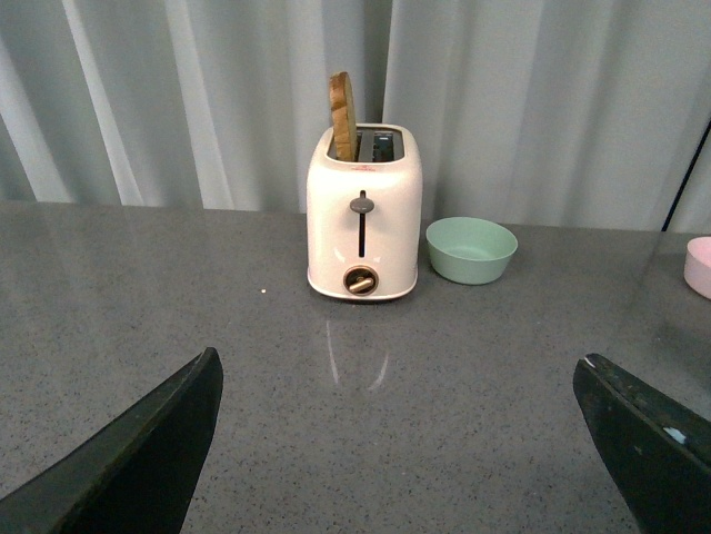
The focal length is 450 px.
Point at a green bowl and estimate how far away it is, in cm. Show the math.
Position in the image: (470, 239)
Edges: (429, 250), (514, 250)
Size in pixels = 514 - 429 = 85 px
Actual size ≈ 11.2 cm
Depth = focal length · actual size / size in pixels = 450 · 11.2 / 85 = 59.3 cm
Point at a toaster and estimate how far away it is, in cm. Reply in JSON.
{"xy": [363, 203], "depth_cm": 44.5}
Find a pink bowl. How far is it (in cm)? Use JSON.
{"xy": [697, 269], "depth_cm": 56.5}
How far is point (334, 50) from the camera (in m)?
0.597
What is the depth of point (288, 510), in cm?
31.9
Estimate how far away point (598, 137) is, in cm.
66.3
